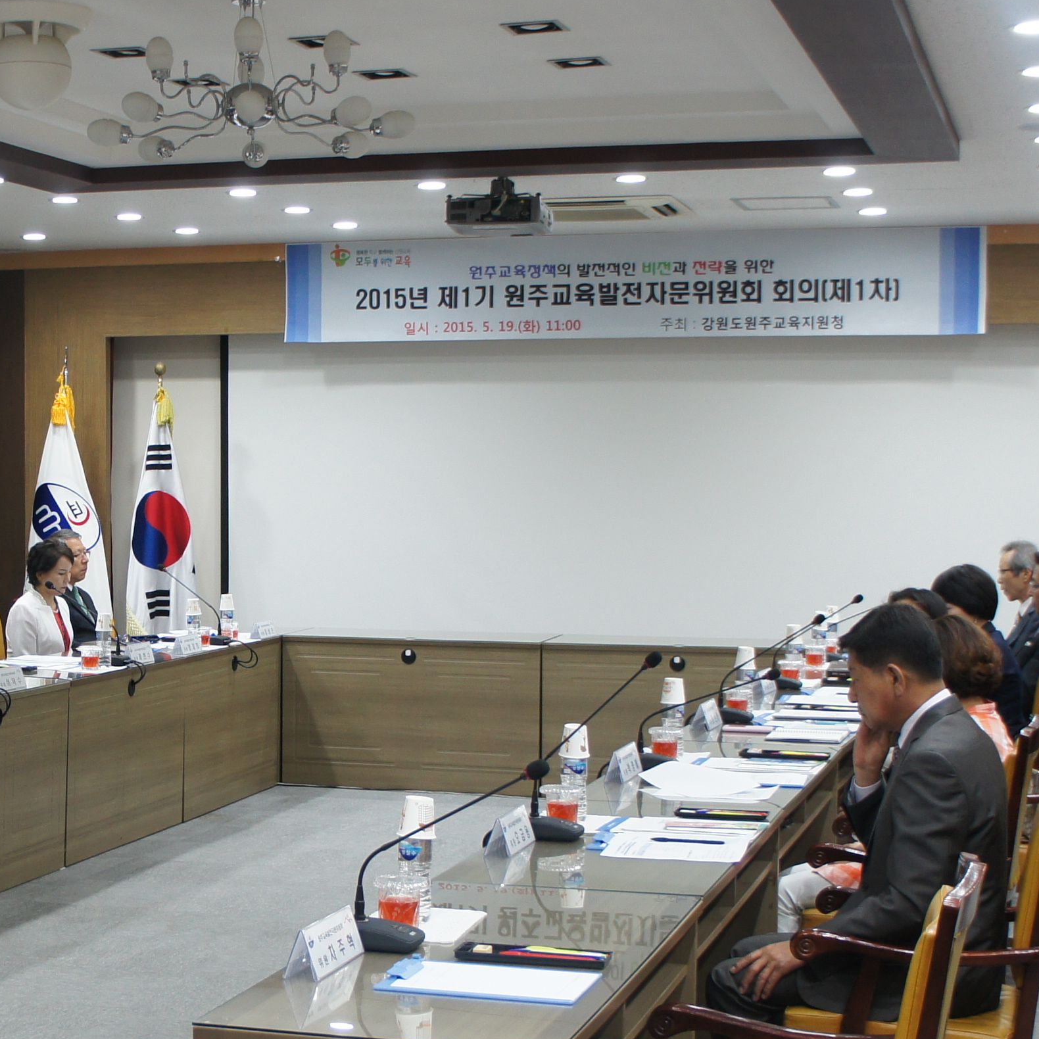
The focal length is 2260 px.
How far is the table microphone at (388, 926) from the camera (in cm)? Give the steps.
Edge pixels: (537, 759), (388, 953)
Real span across the view ≈ 42.8 cm
Span in pixels = √((537 − 388)² + (953 − 759)²) = 245 px
Distance = focal length × real span ÷ span in pixels = 2260 × 42.8 ÷ 245 = 394.8 cm
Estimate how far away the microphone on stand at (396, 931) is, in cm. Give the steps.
Edge pixels: (534, 759), (379, 952)
Real span across the view ≈ 43.4 cm
Span in pixels = √((534 − 379)² + (952 − 759)²) = 248 px
Distance = focal length × real span ÷ span in pixels = 2260 × 43.4 ÷ 248 = 395.5 cm
